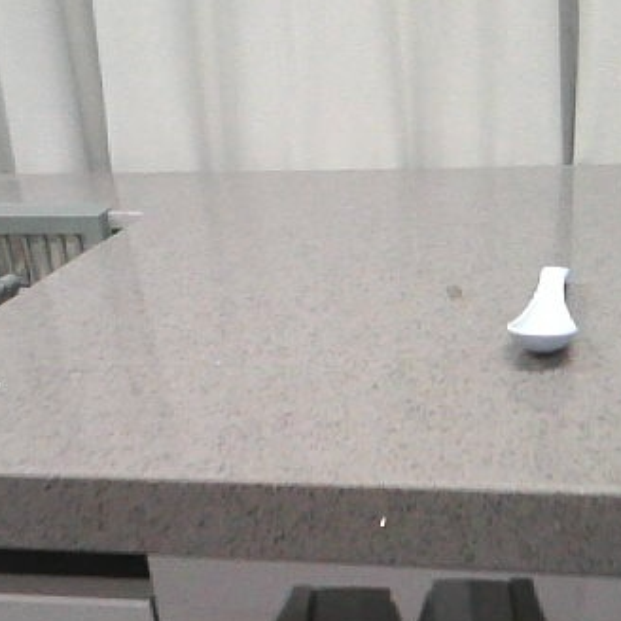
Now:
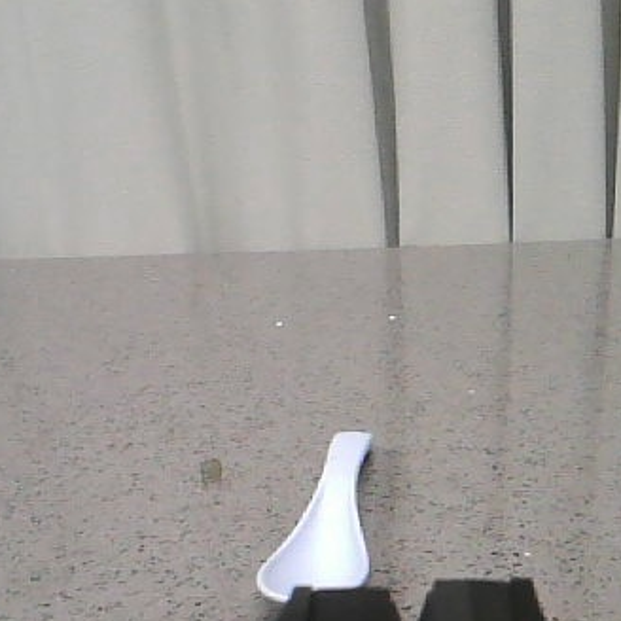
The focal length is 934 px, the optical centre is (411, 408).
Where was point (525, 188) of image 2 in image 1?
out of view
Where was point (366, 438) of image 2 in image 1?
[566, 271]
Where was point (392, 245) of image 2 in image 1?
[568, 163]
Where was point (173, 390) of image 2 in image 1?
[413, 250]
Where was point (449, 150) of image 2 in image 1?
out of view
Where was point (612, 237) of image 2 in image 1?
out of view
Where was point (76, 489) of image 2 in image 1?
[364, 298]
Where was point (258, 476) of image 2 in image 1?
[487, 295]
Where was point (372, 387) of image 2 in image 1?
[562, 250]
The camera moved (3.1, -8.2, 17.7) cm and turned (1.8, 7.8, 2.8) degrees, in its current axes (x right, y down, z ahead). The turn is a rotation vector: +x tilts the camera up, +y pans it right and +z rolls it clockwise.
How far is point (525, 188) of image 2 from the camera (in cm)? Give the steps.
Match in image 1: out of view, so can't triangulate
Depth: about 75.3 cm
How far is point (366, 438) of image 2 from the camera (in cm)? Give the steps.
Match in image 1: (566, 271)
Lens distortion: small
With the camera's turn undone = (566, 271) rotated by (-1.8, -7.8, -2.8) degrees = (431, 298)
Parallax in y = 298 - 438 = -140 px
Pixels from centre = 298 - 408 = -110 px
Depth = (focal length * move down - pixels from centre * move ahead) / parallax = (934 * (-8.2) - (-110) * 17.7) / (-140) = (-7658.8 - (-1947)) / (-140) = -5711.8 / (-140) = 40.8 cm
